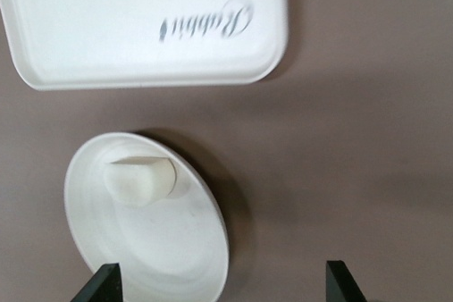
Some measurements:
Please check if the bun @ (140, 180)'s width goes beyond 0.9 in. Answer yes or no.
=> yes
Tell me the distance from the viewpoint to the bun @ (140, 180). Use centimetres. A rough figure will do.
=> 30 cm
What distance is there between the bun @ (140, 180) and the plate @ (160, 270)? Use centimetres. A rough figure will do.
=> 13 cm
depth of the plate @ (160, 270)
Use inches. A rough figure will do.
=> 15 in
